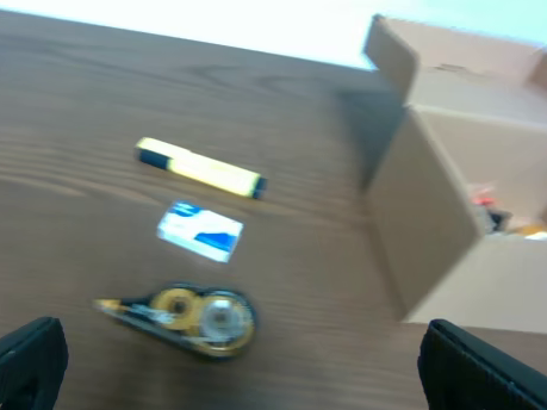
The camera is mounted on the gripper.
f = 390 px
[request] What's the depth to point x=150, y=43?
A: 0.867 meters
B: 0.526 meters
C: 1.427 meters
D: 0.320 meters
[reply] B
[request] What's the depth to point x=417, y=37?
A: 0.249 meters
B: 0.409 meters
[reply] B
[request] What's the depth to point x=333, y=364?
A: 0.168 meters
B: 0.249 meters
C: 0.077 meters
D: 0.113 meters
[reply] B
[request] What's the depth to point x=88, y=72?
A: 0.151 meters
B: 0.437 meters
C: 0.215 meters
D: 0.307 meters
[reply] B
[request] What's the depth to point x=134, y=136?
A: 1.491 meters
B: 0.369 meters
C: 0.742 meters
[reply] B
[request] What's the depth to point x=32, y=112?
A: 0.361 meters
B: 0.744 meters
[reply] A
